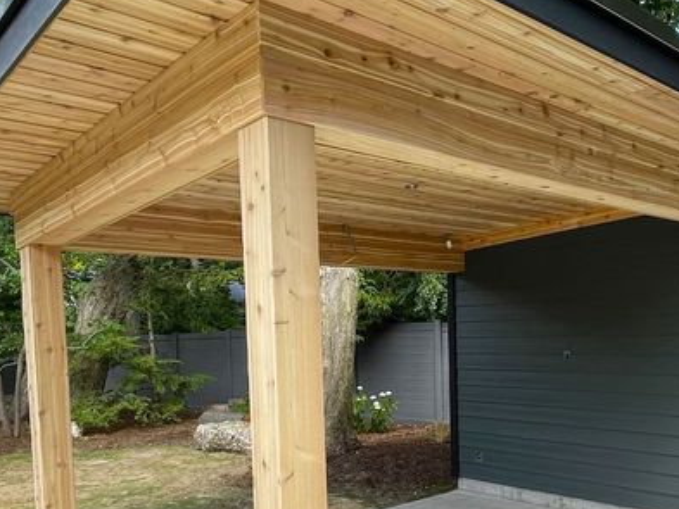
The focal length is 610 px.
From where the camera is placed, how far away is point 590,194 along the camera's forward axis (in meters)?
2.68

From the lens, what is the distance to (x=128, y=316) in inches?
420

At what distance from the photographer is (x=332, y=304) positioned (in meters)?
7.26

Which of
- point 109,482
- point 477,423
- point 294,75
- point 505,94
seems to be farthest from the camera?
point 109,482

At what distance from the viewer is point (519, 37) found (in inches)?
72.7

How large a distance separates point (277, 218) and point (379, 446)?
250 inches

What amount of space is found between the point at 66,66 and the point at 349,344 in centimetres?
549

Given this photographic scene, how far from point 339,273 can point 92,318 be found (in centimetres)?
509

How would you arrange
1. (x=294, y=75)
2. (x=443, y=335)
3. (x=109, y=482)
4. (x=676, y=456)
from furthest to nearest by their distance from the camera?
(x=443, y=335), (x=109, y=482), (x=676, y=456), (x=294, y=75)

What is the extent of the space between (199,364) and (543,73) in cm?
1059

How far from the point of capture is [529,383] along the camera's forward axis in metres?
4.81

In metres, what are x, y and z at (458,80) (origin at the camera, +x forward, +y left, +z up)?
(2.10, -0.41, 0.59)

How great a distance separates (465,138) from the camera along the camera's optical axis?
210cm

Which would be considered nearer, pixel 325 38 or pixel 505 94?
pixel 325 38

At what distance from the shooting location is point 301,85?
1730 mm

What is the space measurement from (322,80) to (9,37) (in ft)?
3.21

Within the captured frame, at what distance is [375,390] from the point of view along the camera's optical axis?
9947 millimetres

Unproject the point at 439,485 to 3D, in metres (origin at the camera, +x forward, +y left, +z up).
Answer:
(5.54, -0.95, -2.18)

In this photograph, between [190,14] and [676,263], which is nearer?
[190,14]

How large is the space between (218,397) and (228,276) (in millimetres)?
2586

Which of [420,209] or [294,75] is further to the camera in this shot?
[420,209]

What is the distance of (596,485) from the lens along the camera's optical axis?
4258 millimetres

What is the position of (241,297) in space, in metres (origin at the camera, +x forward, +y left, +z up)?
(14.20, 2.16, -1.01)
